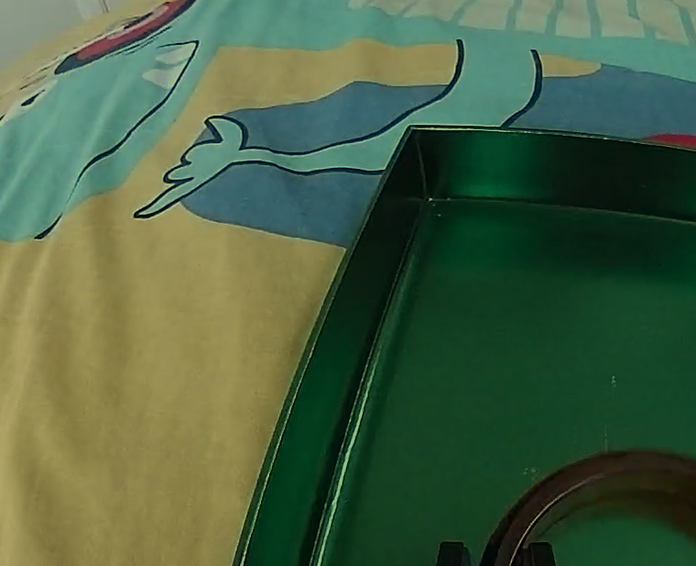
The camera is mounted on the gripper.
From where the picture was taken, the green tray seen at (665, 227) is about 17.5 centimeters away.
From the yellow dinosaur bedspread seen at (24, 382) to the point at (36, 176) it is 19.8 centimeters.
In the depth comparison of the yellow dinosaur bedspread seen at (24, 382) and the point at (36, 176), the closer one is the yellow dinosaur bedspread seen at (24, 382).
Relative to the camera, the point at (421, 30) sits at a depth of 33.8 centimeters.
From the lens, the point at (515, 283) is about 17.3 centimeters away.
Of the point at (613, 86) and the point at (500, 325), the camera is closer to the point at (500, 325).
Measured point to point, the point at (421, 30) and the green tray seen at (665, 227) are 22.6 centimeters apart.
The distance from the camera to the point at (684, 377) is 13.7 centimeters.
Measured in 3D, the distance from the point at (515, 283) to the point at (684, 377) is 6.0 centimeters.
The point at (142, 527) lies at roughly 14.8 centimeters from the camera.
